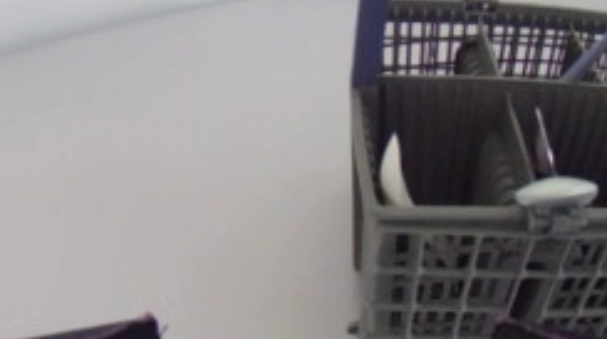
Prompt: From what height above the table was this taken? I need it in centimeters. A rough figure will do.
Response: 24

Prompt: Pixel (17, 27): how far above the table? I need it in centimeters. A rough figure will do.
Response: 2

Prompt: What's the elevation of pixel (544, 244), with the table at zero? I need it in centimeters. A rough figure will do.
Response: 11

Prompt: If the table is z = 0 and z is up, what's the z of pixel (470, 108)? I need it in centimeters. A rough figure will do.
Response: 10

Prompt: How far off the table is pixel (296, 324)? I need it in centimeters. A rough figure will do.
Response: 0

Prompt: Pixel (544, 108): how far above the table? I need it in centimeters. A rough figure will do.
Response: 10

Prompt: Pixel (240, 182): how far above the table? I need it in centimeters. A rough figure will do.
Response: 0

